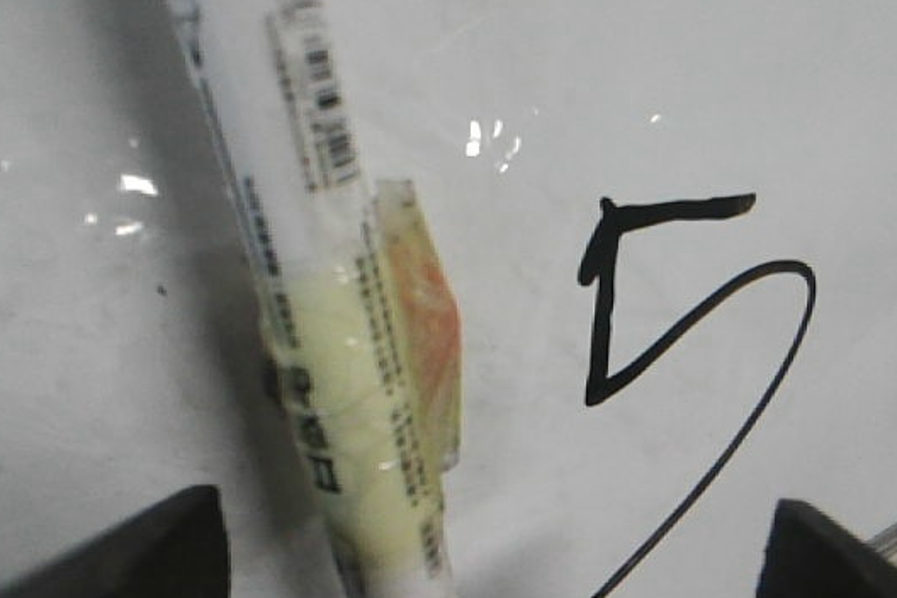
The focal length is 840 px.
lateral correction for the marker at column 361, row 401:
left
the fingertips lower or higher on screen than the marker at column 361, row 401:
lower
